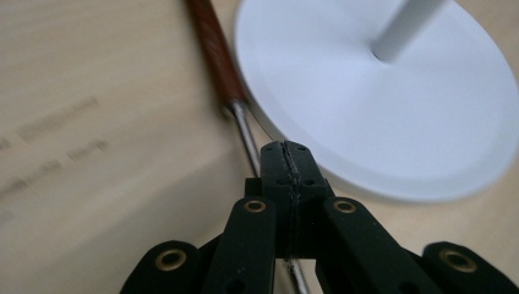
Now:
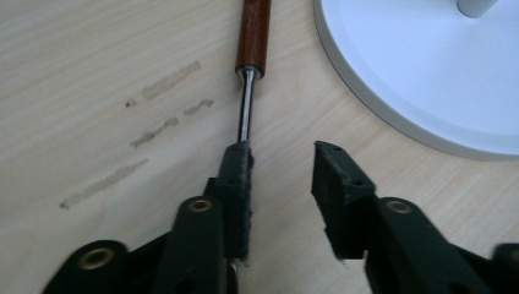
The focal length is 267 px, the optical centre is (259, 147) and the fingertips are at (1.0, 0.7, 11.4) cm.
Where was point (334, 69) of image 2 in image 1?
[249, 109]
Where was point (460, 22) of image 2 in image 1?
[374, 64]
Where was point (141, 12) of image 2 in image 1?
[34, 41]
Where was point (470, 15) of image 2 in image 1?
[383, 58]
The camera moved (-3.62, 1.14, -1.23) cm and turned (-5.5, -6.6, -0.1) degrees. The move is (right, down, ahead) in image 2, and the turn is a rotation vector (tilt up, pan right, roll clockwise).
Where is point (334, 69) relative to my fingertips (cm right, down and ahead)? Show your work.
Same point in image 1: (249, 109)
Lens distortion: small
Without the rotation = (249, 109) rotated by (5.5, 6.6, 0.1) degrees = (280, 82)
Disparity in x = 280 − 334 = -54 px
Pixels from centre = 280 − 259 = 21 px
Depth = (focal length × move right − pixels from centre × move ahead) / disparity = (267 × (-3.62) − 21 × (-1.23)) / (-54) = (-966.54 − (-25.83)) / (-54) = -940.71 / (-54) = 17.4 cm
Right of the camera = (x − centre x) × depth / focal length = (334 − 259) × 17.4 / 267 = 4.9 cm
Down from the camera = (y − centre y) × depth / focal length = (69 − 147) × 17.4 / 267 = -5.1 cm
From the fingertips = (right, down, depth) − fingertips = (4.9, -5.1, 17.4) − (1.0, 0.7, 11.4) = (3.9, -5.8, 6.0) cm
Would the fingertips close on that exact spot? no
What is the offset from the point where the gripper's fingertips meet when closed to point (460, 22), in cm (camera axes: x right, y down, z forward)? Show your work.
Same point in image 1: (374, 64)
Lens distortion: small
Without the rotation = (374, 64) rotated by (5.5, 6.6, 0.1) degrees = (418, 29)
Disparity in x = 418 − 460 = -42 px
Pixels from centre = 418 − 259 = 159 px
Depth = (focal length × move right − pixels from centre × move ahead) / disparity = (267 × (-3.62) − 159 × (-1.23)) / (-42) = (-966.54 − (-195.57)) / (-42) = -770.97 / (-42) = 18.4 cm
Right of the camera ≈ 14.0 cm
Down from the camera ≈ -8.7 cm
From the fingertips = (right, down, depth) − fingertips = (14.0, -8.7, 18.4) − (1.0, 0.7, 11.4) = (13.0, -9.4, 7.0) cm
Would the fingertips close on that exact spot? no
